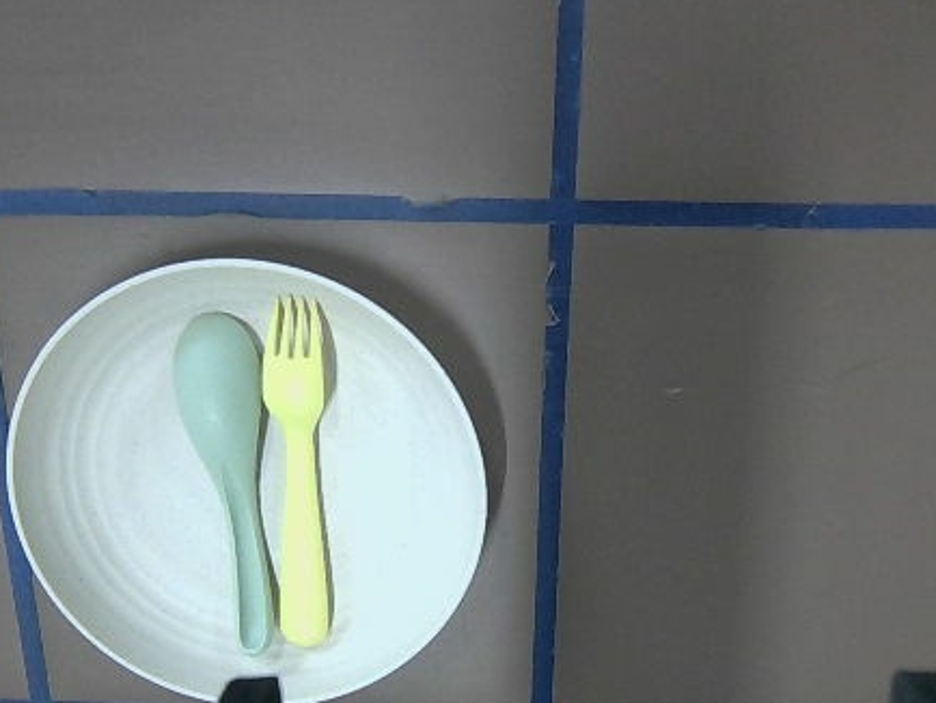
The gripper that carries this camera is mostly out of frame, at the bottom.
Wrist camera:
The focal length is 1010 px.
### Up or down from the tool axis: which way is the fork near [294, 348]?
The gripper should go up.

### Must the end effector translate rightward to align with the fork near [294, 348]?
No

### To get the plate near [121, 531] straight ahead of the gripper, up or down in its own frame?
Move down.

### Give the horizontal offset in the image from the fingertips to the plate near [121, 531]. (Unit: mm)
192 mm to the left, approximately.

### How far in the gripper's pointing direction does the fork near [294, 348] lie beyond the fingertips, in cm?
Approx. 26.2 cm.

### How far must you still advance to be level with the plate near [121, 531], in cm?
28.2 cm from the fingertips.

